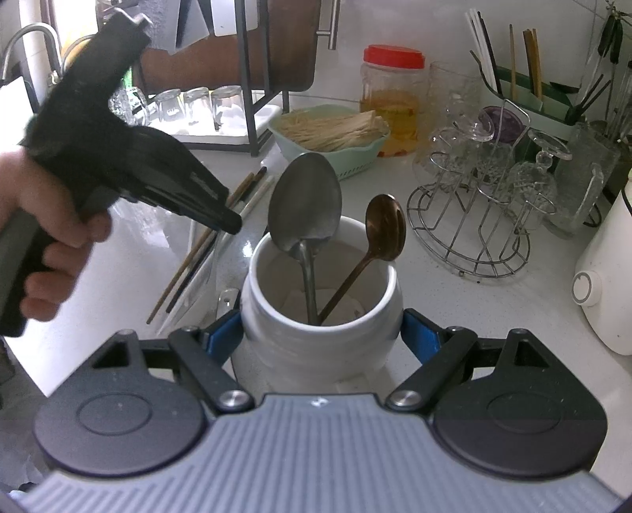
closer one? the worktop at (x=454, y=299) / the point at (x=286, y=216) the point at (x=286, y=216)
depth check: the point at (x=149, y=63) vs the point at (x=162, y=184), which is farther the point at (x=149, y=63)
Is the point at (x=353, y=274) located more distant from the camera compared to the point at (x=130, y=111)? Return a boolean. false
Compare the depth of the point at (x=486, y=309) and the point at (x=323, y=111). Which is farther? the point at (x=323, y=111)
